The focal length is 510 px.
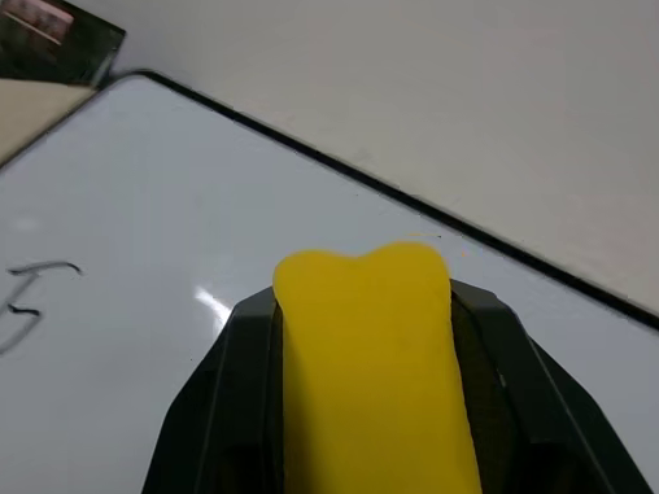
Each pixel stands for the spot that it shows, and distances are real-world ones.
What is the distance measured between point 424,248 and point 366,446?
0.041 m

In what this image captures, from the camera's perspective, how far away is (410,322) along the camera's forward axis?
9.0 cm

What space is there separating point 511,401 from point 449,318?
26 millimetres

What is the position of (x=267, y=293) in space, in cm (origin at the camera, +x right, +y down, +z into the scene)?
(-1.1, 0.8, 9.2)

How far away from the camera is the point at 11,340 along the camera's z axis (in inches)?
5.45

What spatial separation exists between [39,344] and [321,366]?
93mm

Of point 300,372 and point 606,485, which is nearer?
point 606,485

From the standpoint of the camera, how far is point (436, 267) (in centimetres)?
9.8

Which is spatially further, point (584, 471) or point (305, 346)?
point (305, 346)

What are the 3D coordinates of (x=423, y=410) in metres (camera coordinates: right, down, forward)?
(0.015, 0.026, 0.082)

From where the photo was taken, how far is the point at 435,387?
8.4 cm

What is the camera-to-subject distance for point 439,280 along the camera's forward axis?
3.75 inches

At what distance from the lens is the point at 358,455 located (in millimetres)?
78

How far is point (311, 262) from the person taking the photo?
0.323 feet

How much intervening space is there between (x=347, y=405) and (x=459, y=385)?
0.061 feet

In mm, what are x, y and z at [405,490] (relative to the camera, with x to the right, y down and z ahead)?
(11, 36, 75)

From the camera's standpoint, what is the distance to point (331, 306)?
9.2cm

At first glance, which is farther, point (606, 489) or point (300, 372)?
point (300, 372)

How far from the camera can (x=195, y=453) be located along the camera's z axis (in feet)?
0.197

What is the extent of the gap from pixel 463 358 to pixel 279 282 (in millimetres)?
35

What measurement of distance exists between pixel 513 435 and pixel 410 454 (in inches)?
0.77
